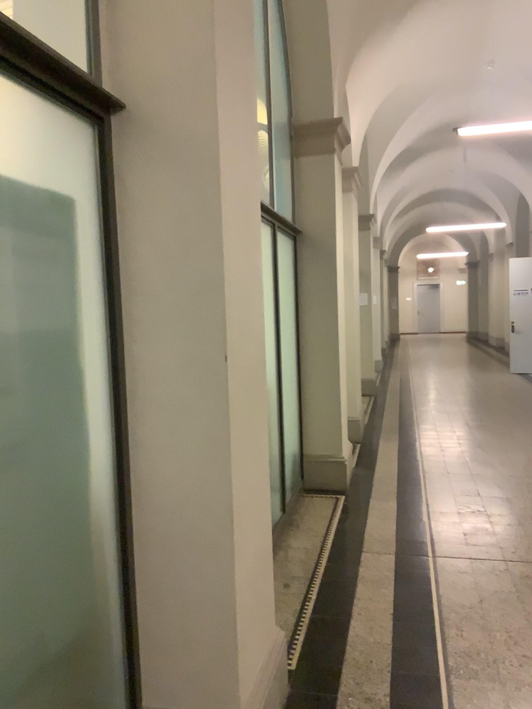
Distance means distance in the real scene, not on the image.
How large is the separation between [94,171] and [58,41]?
1.19 ft

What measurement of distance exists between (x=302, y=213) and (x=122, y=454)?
10.9 feet

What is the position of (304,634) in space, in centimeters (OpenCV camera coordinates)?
(19, 136, 280)

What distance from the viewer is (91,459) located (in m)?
1.72

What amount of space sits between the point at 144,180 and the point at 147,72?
31cm

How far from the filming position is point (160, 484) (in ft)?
6.08

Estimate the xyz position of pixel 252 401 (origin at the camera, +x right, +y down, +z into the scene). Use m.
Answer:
(-0.04, 0.18, 1.97)

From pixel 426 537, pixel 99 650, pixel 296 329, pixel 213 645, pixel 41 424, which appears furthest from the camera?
pixel 296 329

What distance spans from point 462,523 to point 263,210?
2.52 m

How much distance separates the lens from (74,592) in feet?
5.25

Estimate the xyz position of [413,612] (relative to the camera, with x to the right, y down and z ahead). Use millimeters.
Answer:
(737, 1322, 2953)

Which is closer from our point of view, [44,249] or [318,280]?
[44,249]

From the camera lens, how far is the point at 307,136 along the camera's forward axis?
480 centimetres

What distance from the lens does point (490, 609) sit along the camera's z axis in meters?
2.97

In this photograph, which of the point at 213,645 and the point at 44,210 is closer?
the point at 44,210

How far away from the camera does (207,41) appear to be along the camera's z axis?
5.82 ft

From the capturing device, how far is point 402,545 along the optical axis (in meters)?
3.76

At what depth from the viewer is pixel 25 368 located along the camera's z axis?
141 centimetres

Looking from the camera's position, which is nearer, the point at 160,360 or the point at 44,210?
the point at 44,210

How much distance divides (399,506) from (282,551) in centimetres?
111

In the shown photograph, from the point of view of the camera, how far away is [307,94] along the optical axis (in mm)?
4738

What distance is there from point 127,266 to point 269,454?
127 centimetres

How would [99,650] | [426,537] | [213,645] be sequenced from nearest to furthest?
[99,650], [213,645], [426,537]
